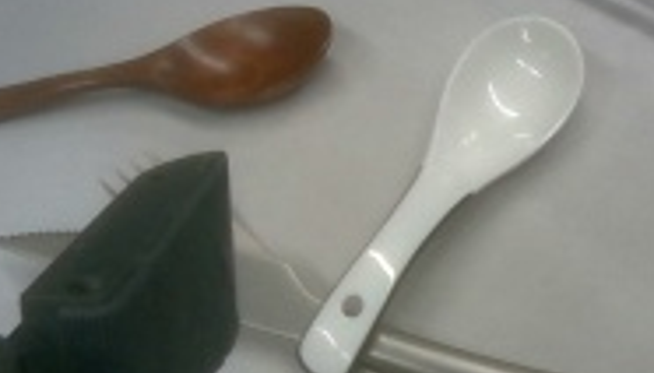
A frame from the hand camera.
**Question:** Range to the surface at (184, 47)?
**Answer:** About 10.8 in.

**Question:** Does the surface at (451, 336) sit beyond the 4 in mark from the camera?
**Answer:** Yes.

**Question:** Let me know the depth of the surface at (564, 79).
**Answer:** About 9.4 in.

